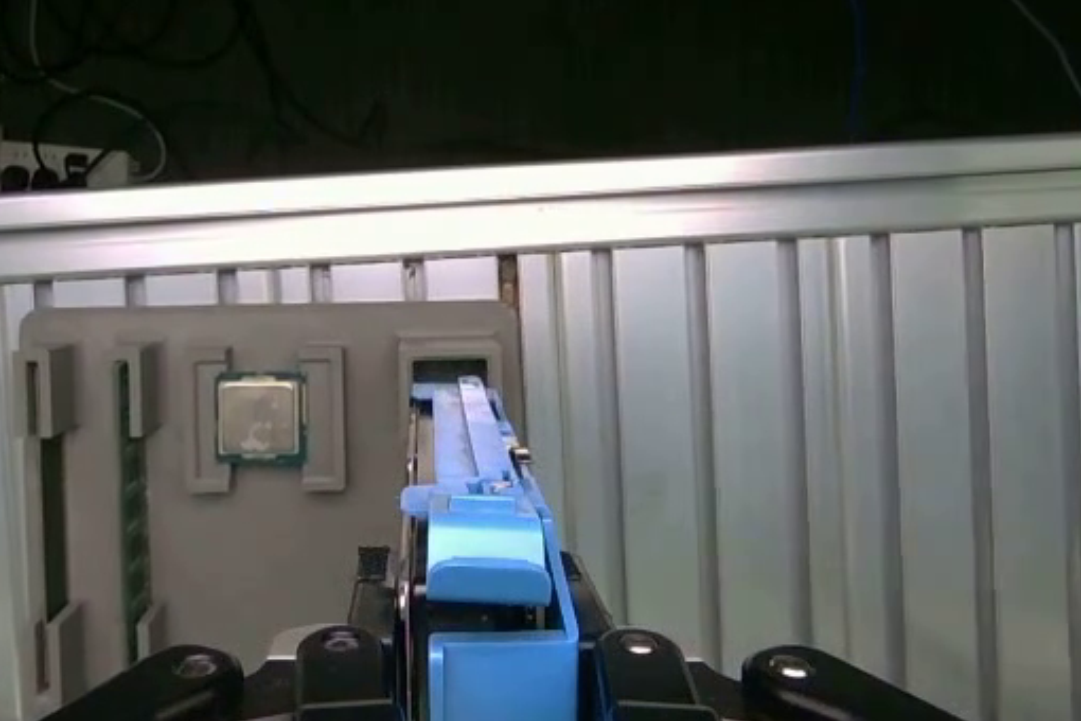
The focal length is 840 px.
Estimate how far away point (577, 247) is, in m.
0.358
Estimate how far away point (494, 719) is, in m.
0.111
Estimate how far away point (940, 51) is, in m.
1.196
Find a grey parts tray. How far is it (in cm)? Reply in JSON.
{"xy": [302, 590], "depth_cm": 35.3}
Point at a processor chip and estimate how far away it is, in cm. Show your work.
Location: (259, 418)
Edge pixels: (259, 374), (259, 461)
Size in pixels = 461 - 374 = 87 px
Real size ≈ 3.5 cm
Depth = focal length * real size / size in pixels = 840 * 3.5 / 87 = 33.8 cm
